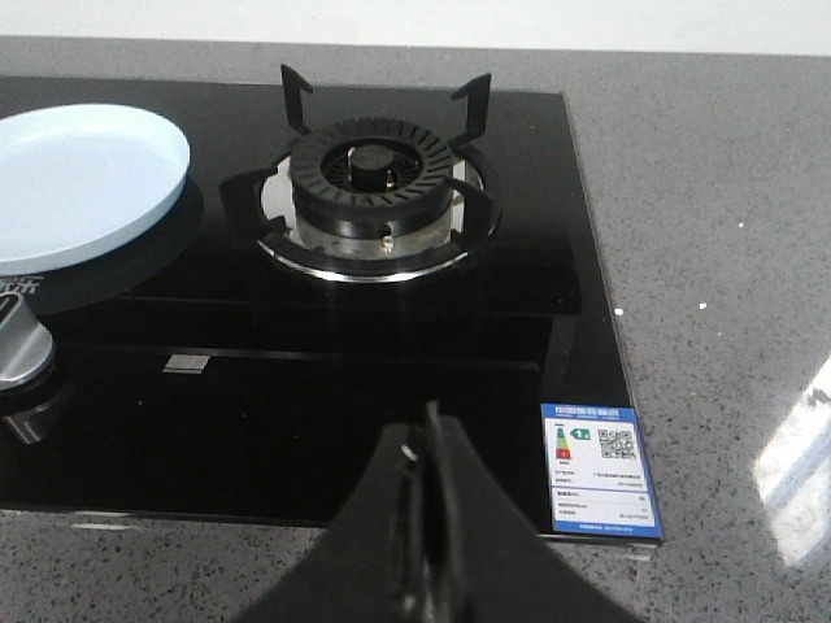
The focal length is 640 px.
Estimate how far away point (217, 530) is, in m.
0.282
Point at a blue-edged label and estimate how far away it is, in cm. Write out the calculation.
Location: (601, 487)
Opposite edges: (548, 476), (647, 466)
Size in pixels = sqrt((647 - 548)^2 + (476 - 466)^2) = 100 px
True size ≈ 4.6 cm
Depth = focal length * true size / size in pixels = 640 * 4.6 / 100 = 29.4 cm
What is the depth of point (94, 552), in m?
0.276
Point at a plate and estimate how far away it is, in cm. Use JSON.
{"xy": [91, 171], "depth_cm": 46.9}
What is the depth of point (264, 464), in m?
0.299
